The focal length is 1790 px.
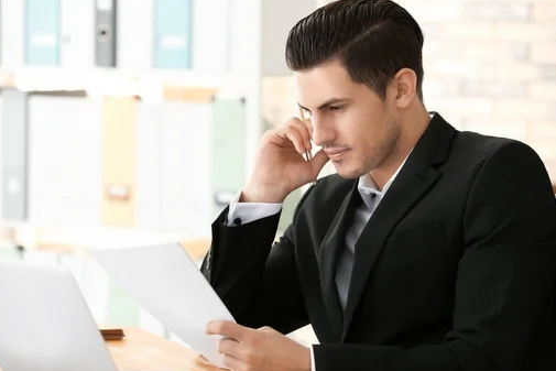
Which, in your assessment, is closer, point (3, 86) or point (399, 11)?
point (399, 11)

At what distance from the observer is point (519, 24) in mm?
6330

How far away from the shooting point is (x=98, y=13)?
4.79 metres

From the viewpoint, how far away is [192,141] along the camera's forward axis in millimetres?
4810

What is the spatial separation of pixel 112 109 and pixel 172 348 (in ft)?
6.66

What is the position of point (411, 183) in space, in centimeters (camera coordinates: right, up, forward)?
(21, 0, 278)

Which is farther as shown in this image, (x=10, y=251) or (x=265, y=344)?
(x=10, y=251)

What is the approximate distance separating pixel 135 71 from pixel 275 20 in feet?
1.44

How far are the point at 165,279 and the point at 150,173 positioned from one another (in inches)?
93.6

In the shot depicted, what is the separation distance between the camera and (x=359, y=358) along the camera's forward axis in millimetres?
2436

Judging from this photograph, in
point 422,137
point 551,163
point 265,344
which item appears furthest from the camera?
point 551,163

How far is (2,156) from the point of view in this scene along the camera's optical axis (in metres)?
4.89

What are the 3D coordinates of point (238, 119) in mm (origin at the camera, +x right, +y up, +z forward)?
(-106, 177, 4807)

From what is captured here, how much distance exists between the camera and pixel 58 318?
7.06 ft

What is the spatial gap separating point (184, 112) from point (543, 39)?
192cm

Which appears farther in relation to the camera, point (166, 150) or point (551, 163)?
point (551, 163)

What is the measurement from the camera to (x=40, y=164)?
4.88m

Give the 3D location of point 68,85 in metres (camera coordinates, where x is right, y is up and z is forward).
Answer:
(-0.57, 0.27, 4.84)

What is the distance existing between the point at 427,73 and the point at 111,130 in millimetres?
1934

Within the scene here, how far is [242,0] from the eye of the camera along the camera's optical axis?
4.73 meters

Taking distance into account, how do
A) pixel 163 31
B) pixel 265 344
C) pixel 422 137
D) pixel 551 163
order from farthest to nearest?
pixel 551 163 > pixel 163 31 > pixel 422 137 > pixel 265 344

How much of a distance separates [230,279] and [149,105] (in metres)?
1.82

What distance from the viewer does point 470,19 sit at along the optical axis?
21.0 ft
